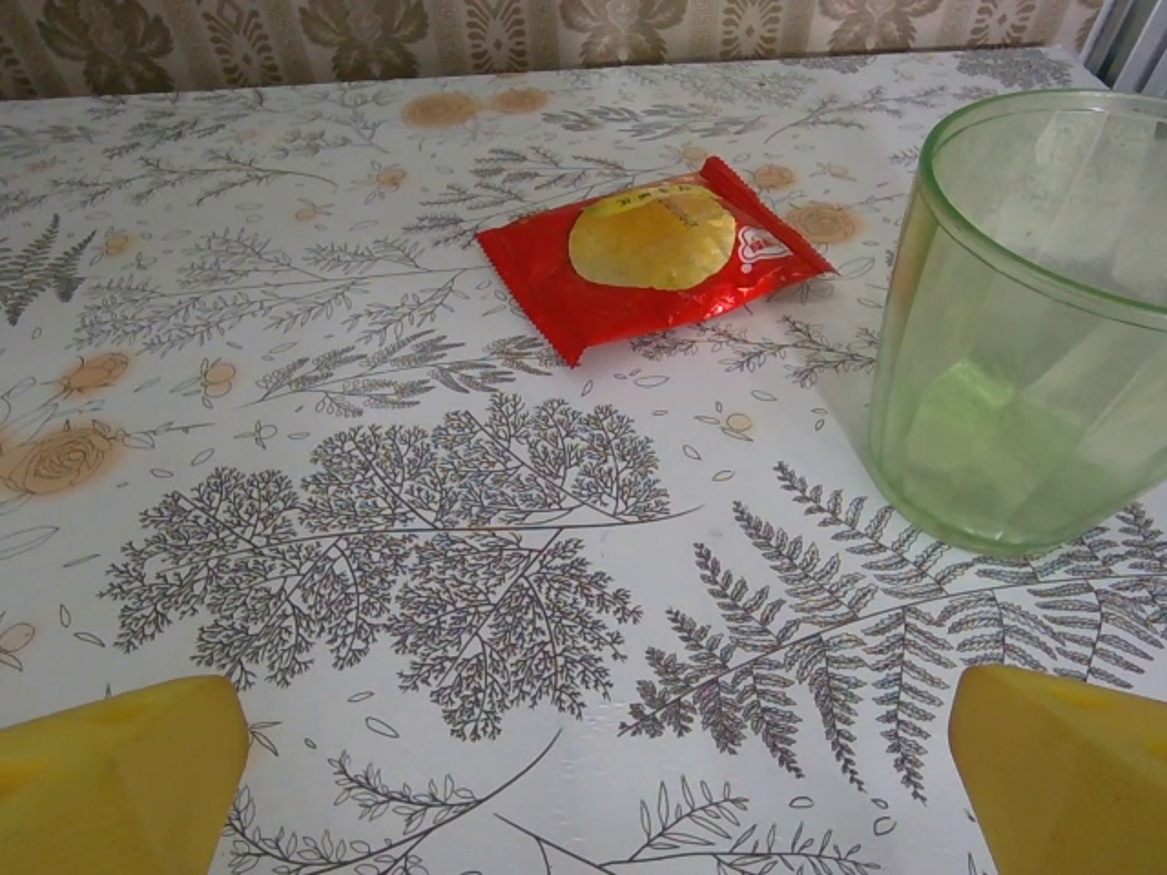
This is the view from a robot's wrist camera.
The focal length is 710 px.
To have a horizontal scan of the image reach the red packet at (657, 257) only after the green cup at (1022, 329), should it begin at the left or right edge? Right
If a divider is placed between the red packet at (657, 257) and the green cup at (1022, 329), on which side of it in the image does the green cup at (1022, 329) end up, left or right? Right
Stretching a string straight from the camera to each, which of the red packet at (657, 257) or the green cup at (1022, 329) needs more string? The red packet
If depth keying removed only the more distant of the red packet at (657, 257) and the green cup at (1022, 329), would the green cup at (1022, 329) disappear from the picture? No
